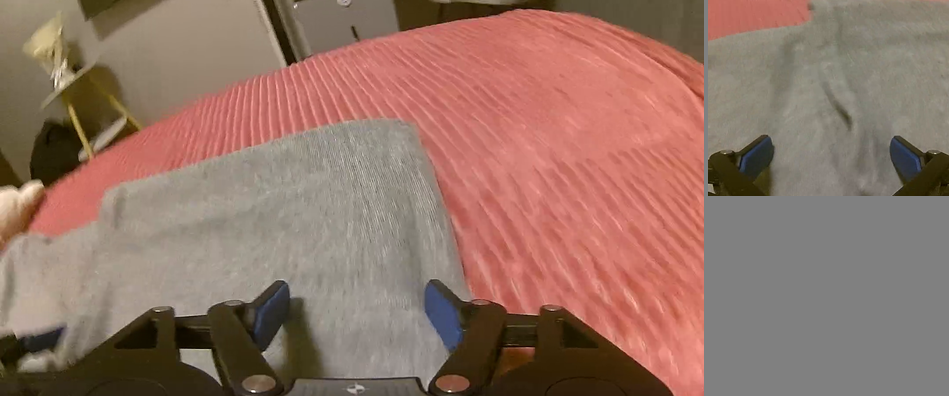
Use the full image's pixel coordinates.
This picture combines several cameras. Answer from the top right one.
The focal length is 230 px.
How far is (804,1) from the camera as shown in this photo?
331 mm

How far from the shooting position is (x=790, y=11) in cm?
31.1

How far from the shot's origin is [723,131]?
169 millimetres

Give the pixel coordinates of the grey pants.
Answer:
[828,72]

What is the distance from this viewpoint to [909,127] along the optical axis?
15.4cm

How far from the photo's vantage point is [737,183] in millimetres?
74

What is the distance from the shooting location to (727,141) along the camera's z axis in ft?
0.531

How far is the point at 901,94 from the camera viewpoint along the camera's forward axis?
17.5 centimetres

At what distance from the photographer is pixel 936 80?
0.187 meters
